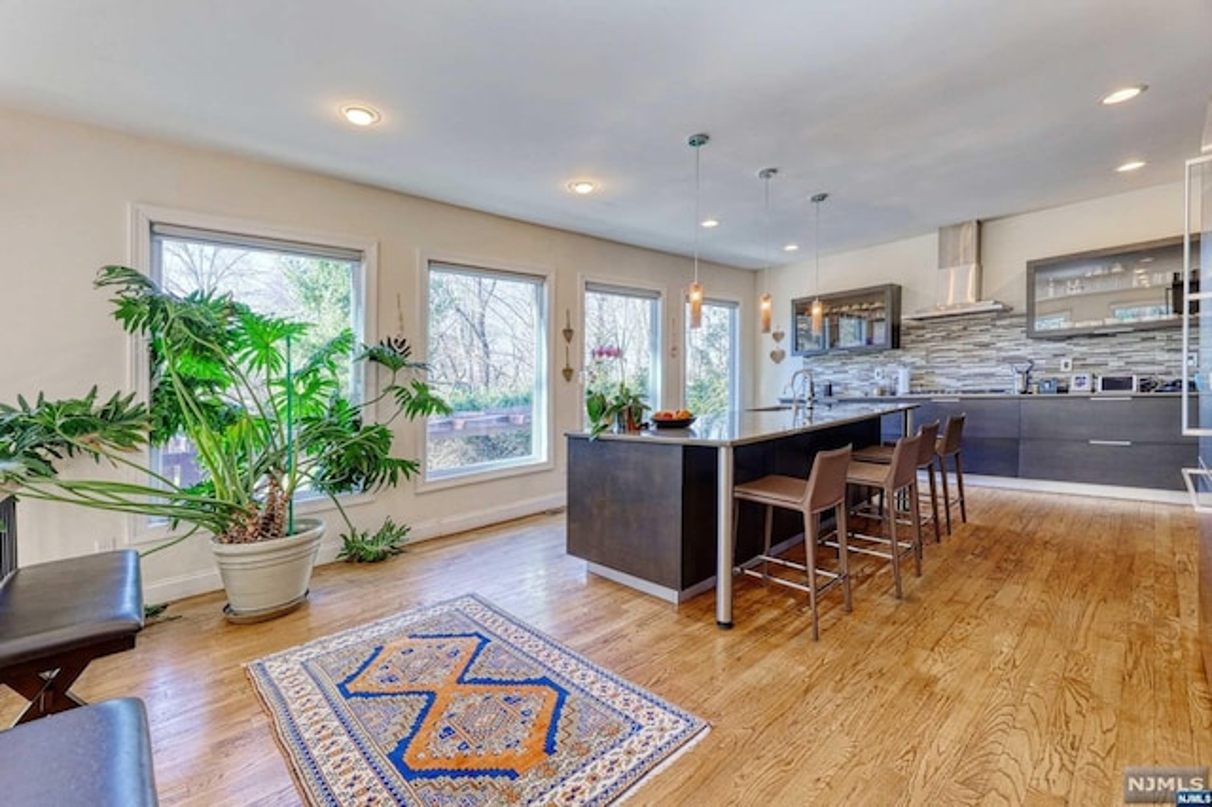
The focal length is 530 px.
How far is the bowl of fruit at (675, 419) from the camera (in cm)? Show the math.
Edges: (650, 420), (695, 418)
Actual size ≈ 26.4 cm
Apparent size = √((695 - 650)² + (420 - 418)²) = 45 px
Depth = focal length · actual size / apparent size = 530 · 26.4 / 45 = 310.9 cm
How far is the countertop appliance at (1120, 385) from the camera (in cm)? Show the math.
Edges: (1096, 384), (1138, 384)
Actual size ≈ 36.8 cm
Apparent size = 1138 - 1096 = 42 px
Depth = focal length · actual size / apparent size = 530 · 36.8 / 42 = 464.4 cm
